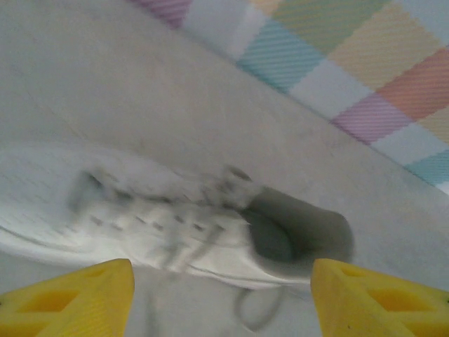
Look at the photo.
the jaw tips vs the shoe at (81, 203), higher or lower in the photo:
Lower.
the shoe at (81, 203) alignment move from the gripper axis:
8.8 cm left, 2.2 cm down.
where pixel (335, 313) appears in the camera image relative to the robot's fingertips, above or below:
Below.
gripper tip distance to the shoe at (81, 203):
11.9 cm.
